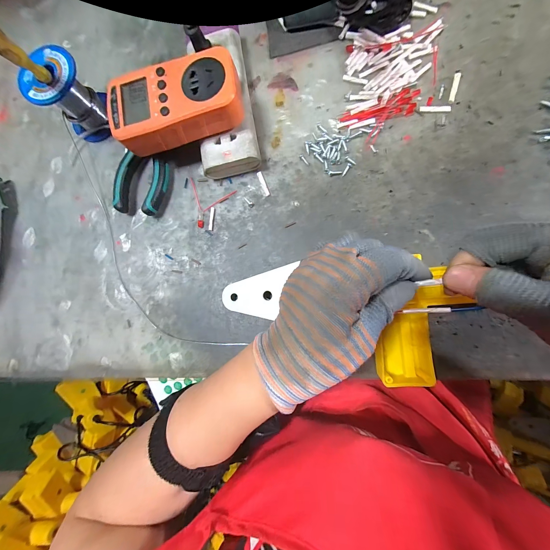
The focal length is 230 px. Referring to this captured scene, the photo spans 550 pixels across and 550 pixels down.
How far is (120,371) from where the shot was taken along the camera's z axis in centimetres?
26.7

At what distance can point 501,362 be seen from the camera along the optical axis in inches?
8.54

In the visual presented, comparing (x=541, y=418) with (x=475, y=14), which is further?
(x=541, y=418)

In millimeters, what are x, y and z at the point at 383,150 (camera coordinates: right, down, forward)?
(117, -134, 250)

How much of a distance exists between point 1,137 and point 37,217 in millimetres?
121

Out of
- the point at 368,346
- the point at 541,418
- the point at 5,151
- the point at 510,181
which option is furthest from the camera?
the point at 541,418

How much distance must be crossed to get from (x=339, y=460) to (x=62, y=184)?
430 mm

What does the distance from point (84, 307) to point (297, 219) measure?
26.9 cm

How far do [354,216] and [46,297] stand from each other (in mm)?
373

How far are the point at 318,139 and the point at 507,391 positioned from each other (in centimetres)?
89.5

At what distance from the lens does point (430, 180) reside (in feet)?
0.793

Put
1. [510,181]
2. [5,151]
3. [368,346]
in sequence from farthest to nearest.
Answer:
[5,151]
[510,181]
[368,346]

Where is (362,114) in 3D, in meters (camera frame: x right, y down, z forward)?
(0.095, -0.174, 0.252)

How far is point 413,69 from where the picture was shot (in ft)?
0.821

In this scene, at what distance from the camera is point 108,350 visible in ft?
0.890

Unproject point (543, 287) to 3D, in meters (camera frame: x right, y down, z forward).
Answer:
(0.148, 0.007, 0.128)

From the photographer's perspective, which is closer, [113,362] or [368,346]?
[368,346]

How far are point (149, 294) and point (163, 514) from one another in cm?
19.4

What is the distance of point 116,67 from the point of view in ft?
0.987

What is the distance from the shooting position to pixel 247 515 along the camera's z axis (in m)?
0.165

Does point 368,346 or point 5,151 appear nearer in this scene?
point 368,346

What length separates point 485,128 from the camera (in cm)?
23.7

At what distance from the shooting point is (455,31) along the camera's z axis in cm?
25.0
